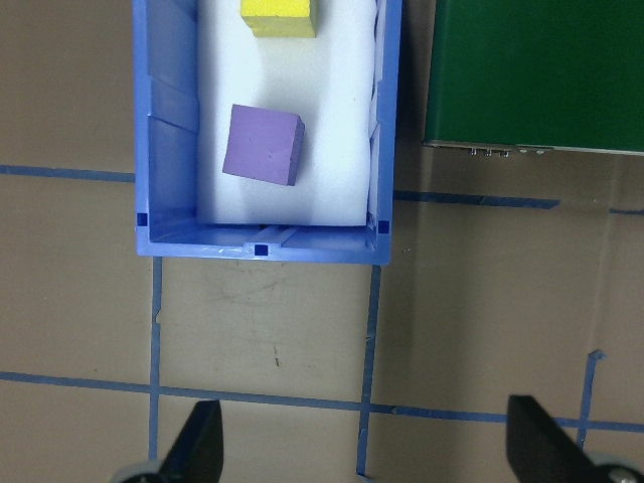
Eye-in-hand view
1. Which of these is closer to the viewer: the purple block near [264, 146] or the surface at [135, 351]?
purple block near [264, 146]
2. How far is the yellow block near [279, 16] from the surface at [439, 260] (millimeters)?
281
